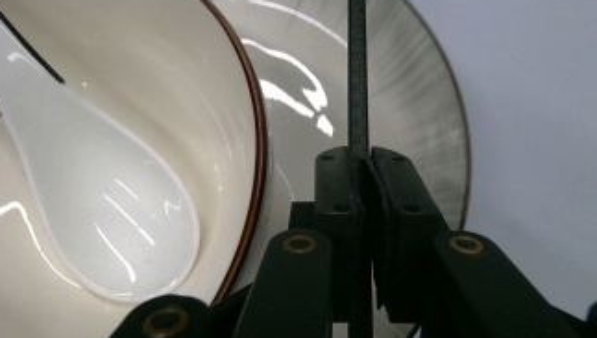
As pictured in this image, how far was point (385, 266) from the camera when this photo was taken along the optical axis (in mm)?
79

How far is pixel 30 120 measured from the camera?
11.1 cm

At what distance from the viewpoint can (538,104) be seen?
15.5 cm

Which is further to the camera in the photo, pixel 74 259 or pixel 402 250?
pixel 74 259

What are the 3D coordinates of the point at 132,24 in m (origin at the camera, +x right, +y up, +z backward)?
(-0.046, 0.040, -0.114)

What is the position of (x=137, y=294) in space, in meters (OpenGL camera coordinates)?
(-0.048, -0.038, -0.125)

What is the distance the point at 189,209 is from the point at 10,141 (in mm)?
63

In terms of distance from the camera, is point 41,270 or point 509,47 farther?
point 509,47

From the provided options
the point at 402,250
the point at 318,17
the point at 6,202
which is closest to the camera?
the point at 402,250

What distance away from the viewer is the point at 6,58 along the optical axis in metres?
0.10

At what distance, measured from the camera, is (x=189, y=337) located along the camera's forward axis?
56 millimetres

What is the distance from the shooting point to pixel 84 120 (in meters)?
0.12

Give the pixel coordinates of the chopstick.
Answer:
[355, 56]

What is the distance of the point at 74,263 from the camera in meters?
0.12

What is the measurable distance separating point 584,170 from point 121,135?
165mm

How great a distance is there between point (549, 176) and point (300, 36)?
111 mm

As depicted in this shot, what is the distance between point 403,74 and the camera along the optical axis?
5.45 inches
